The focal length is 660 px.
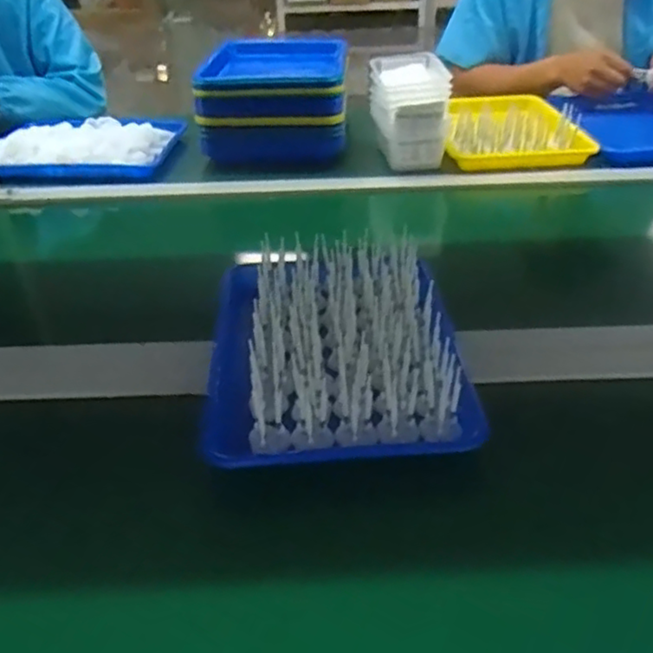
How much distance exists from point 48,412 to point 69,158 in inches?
17.05

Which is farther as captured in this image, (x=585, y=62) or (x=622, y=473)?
(x=585, y=62)

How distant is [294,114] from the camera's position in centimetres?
112.9

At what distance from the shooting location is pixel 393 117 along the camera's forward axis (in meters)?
1.052

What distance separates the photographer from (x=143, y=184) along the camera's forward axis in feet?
3.591

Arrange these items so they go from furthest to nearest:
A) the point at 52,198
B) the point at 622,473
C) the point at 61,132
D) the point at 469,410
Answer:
the point at 61,132, the point at 52,198, the point at 622,473, the point at 469,410

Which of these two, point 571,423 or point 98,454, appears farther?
point 98,454

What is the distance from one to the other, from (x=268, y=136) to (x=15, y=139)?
1.490ft

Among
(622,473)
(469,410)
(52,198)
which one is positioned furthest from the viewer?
(52,198)

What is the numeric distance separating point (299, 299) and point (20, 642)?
425 millimetres

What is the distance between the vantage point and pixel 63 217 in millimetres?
1387

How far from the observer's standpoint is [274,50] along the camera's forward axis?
130.3 centimetres

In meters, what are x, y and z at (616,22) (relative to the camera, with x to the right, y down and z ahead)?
(0.620, -0.650, 1.410)

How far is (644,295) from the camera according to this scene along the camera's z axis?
1.432 m

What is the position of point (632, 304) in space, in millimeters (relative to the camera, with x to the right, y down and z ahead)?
(678, -49, 1460)

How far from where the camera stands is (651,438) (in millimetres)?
757

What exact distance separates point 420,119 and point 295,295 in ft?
1.666

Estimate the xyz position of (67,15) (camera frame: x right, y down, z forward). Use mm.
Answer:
(-535, -645, 1365)

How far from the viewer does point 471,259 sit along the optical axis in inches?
58.49

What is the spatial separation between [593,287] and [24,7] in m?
1.356

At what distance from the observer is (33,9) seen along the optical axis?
4.441 feet

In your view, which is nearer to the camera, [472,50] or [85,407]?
[85,407]

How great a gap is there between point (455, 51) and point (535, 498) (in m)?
1.053
